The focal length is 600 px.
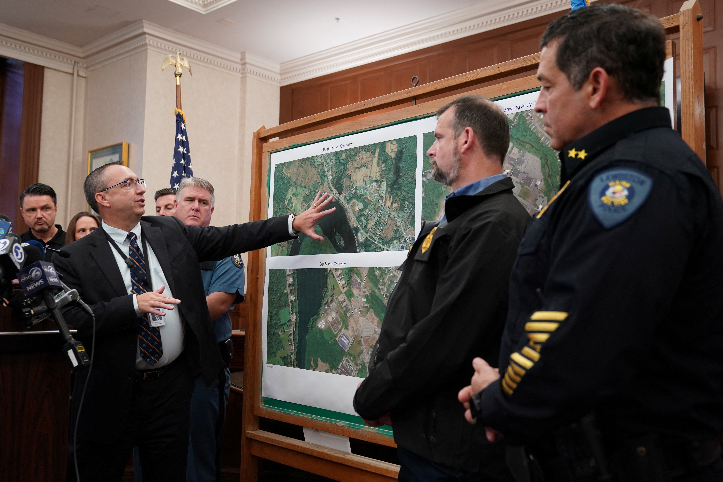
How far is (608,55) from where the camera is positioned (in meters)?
0.98

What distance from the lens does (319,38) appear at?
5986 millimetres

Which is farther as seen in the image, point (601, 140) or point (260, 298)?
point (260, 298)

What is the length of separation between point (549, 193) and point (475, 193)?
1.32ft

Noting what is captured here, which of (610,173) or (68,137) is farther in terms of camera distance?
(68,137)

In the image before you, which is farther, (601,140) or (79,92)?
(79,92)

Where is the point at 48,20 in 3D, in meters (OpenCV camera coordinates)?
(-3.00, -2.11, 5.67)

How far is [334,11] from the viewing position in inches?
214

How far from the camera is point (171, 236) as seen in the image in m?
2.52

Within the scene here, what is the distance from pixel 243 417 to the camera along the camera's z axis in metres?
2.82

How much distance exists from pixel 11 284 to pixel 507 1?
4554 mm

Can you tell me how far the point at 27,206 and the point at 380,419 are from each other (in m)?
3.44

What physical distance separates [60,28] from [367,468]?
5.51 m

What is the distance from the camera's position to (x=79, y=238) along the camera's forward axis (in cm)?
286

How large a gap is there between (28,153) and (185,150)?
7.26 ft

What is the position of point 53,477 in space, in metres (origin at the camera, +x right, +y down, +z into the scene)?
(-0.79, 0.60, 1.52)

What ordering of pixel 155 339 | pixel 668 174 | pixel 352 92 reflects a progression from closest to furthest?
pixel 668 174 → pixel 155 339 → pixel 352 92

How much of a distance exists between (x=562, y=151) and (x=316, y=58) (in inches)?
220

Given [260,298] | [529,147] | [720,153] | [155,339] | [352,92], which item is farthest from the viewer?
[352,92]

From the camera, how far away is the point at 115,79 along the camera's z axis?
239 inches

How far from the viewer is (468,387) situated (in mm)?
1109

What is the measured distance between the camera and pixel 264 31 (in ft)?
19.3

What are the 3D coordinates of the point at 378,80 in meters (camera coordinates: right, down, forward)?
(0.17, -1.58, 5.89)
